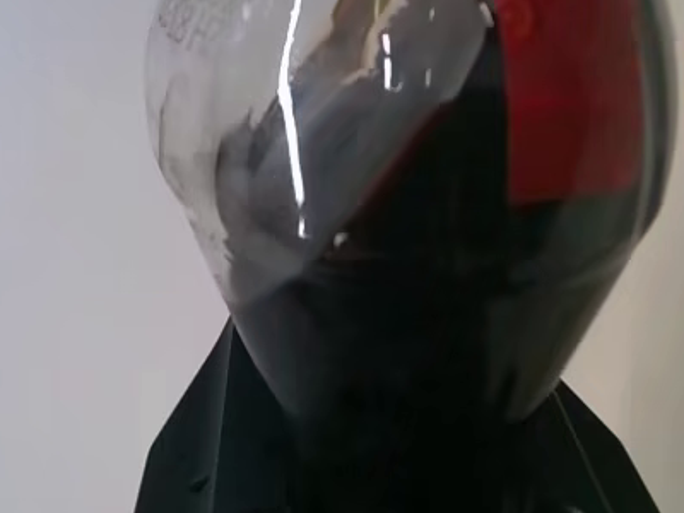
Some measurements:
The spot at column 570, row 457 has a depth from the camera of 69mm.
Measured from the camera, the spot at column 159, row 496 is 60mm away.
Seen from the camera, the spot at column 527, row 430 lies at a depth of 71mm.
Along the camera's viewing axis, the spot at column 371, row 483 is 65mm out.
